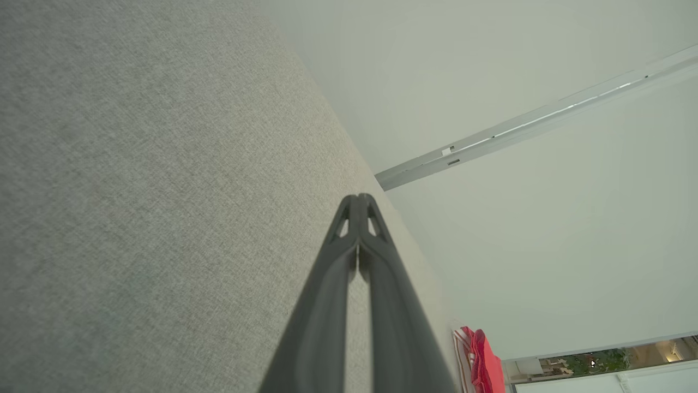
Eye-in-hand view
1. Given 26 centimetres, is point (511, 30) nearer the camera than that?
No
2. Given 100 centimetres, is point (368, 103) nearer the camera than that?
Yes
3. Given 90 centimetres, is point (511, 20) nearer the camera than that?
Yes
4. Given 8.5 centimetres, is point (151, 141) nearer the camera than that?
No
5. Given 30 centimetres, is point (123, 252) nearer the camera than that?
Yes
6. Given 7 centimetres, is point (119, 228) nearer the camera than that?
No
7. depth from camera for point (488, 99)
65.2 centimetres
